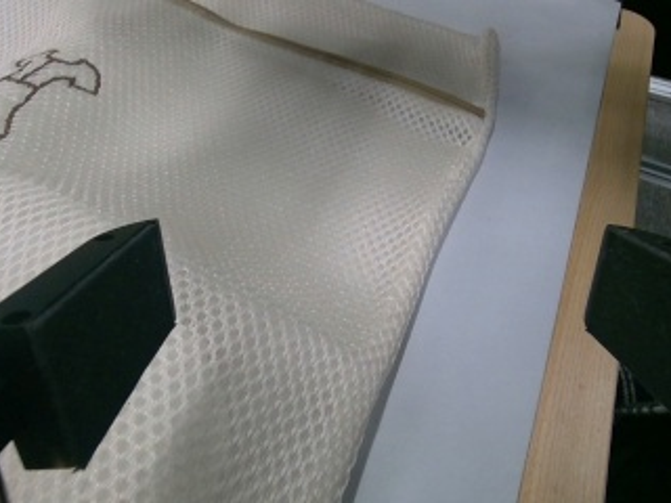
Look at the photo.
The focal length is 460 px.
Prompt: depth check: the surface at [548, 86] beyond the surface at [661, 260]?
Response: Yes.

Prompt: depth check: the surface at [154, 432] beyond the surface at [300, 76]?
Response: No.

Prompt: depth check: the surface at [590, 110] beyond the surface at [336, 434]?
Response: Yes.

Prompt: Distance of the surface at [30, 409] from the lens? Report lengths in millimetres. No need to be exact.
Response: 62 millimetres.

